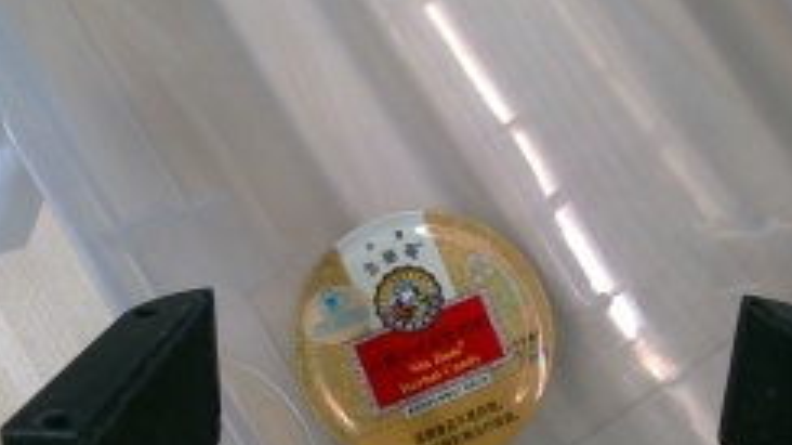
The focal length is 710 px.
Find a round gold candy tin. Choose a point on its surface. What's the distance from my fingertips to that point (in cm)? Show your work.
Where the fingertips would meet: at (457, 320), depth ≈ 11.2 cm
Round gold candy tin: at (423, 310), depth ≈ 18.6 cm
Ahead = object depth − fingertip depth = 18.6 − 11.2 = 7.4 cm
Right of the fingertips ≈ -0.3 cm
Down from the fingertips ≈ 0.2 cm
Straight-line distance = √(ahead² + right² + down²) = √(7.4² + (-0.3)² + 0.2²) = 7.4 cm
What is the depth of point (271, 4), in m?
0.23
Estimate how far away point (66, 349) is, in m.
0.21
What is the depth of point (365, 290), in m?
0.19
